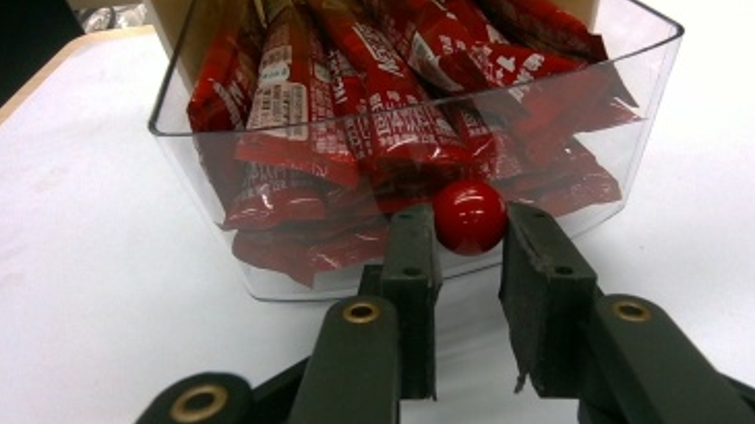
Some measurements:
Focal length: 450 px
Operator: How far from the small red ball at (466, 203) is the red sachet at (311, 147) in cm? Round it. Say it as you would aloud.
Robot: three centimetres
